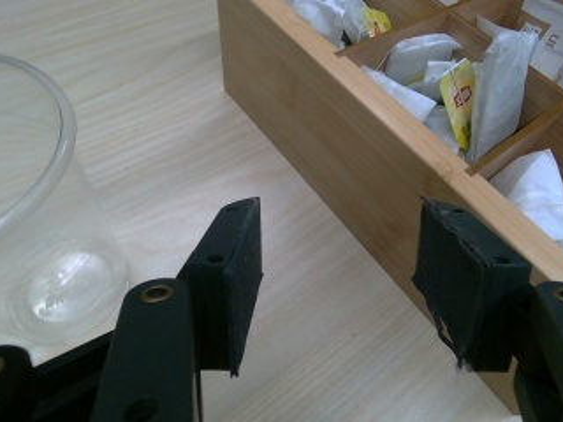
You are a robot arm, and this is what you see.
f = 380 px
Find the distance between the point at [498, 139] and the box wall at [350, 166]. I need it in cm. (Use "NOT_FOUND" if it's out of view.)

6.2 centimeters

